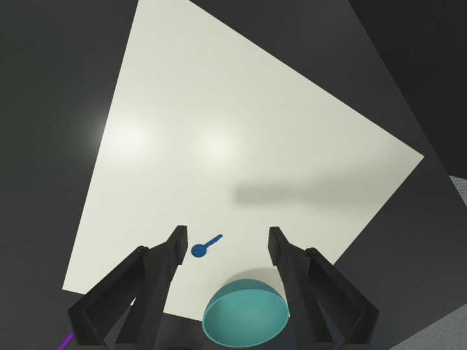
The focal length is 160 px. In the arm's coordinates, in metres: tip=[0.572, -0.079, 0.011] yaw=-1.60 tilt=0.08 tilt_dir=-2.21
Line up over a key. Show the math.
Key: pixel (202, 248)
Going straight down, the gripper lands at: (225, 196)
Error right in the picture ≈ -0.033 m
Error up in the picture ≈ -0.082 m
Picture right, in the arm's axes = (cos(yaw), sin(yaw)) = (cos(-1.60), sin(-1.60)) = (-0.029, -1.000)
Picture up, in the arm's axes = (-sin(yaw), cos(yaw)) = (1.000, -0.029)
Move = error right × picture right + error up × picture up = -0.033 × (-0.029, -1.000) + (-0.082) × (1.000, -0.029) = (-0.081, 0.035) m
New position = tip + move = (0.572, -0.079) + (-0.081, 0.035) = (0.491, -0.044) m
Distance to move = √((-0.081)² + 0.035²) = 0.088 m
Lined up already (within 0.02 m)? 0.088 ≥ 0.02, so no
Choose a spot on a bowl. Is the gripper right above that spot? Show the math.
Bowl: pixel (244, 314)
Going straight down, the gripper lands at: (225, 196)
Error right in the picture ≈ 0.035 m
Error up in the picture ≈ -0.222 m
Picture right, in the arm's axes = (cos(yaw), sin(yaw)) = (cos(-1.60), sin(-1.60)) = (-0.029, -1.000)
Picture up, in the arm's axes = (-sin(yaw), cos(yaw)) = (1.000, -0.029)
Move = error right × picture right + error up × picture up = 0.035 × (-0.029, -1.000) + (-0.222) × (1.000, -0.029) = (-0.223, -0.029) m
New position = tip + move = (0.572, -0.079) + (-0.223, -0.029) = (0.349, -0.108) m
Distance to move = √((-0.223)² + (-0.029)²) = 0.225 m
Lined up (within 0.02 m)? 0.225 ≥ 0.02, so no
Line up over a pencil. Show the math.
Pencil: pixel (65, 341)
Going straight down, the gripper lands at: (225, 196)
Error right in the picture ≈ -0.264 m
Error up in the picture ≈ -0.260 m
Picture right, in the arm's axes = (cos(yaw), sin(yaw)) = (cos(-1.60), sin(-1.60)) = (-0.029, -1.000)
Picture up, in the arm's axes = (-sin(yaw), cos(yaw)) = (1.000, -0.029)
Move = error right × picture right + error up × picture up = -0.264 × (-0.029, -1.000) + (-0.260) × (1.000, -0.029) = (-0.252, 0.272) m
New position = tip + move = (0.572, -0.079) + (-0.252, 0.272) = (0.320, 0.193) m
Distance to move = √((-0.252)² + 0.272²) = 0.371 m
Lined up already (within 0.02 m)? 0.371 ≥ 0.02, so no
